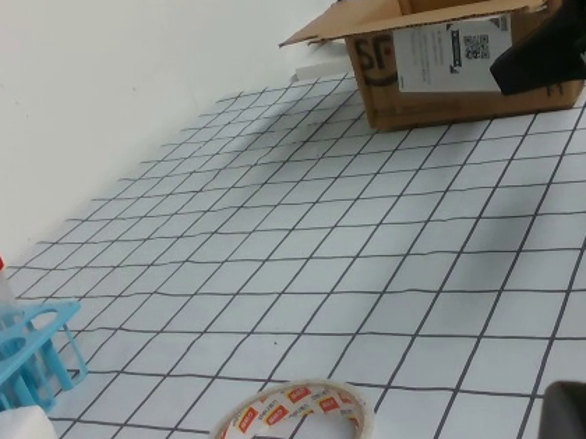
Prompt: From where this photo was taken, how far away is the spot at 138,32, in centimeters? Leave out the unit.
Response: 106.4

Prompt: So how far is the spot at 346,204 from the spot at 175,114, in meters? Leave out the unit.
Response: 0.472

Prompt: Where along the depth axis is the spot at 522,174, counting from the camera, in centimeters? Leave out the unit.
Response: 67.4

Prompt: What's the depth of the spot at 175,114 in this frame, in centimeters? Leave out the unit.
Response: 113.0

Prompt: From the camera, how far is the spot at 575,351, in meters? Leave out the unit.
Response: 0.457

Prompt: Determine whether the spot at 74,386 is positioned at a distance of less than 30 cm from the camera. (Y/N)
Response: N.

